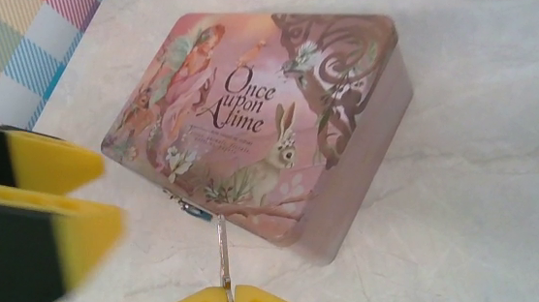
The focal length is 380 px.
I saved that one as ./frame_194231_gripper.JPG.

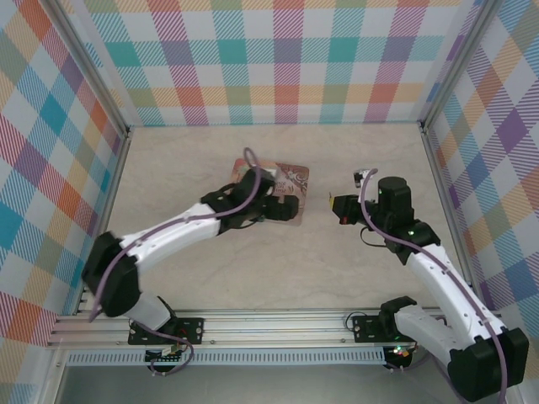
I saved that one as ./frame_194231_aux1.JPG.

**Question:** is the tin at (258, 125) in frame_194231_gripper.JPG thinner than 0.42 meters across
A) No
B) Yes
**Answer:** B) Yes

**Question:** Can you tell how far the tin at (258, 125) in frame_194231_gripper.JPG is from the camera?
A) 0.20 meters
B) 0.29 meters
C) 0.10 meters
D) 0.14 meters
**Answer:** B) 0.29 meters

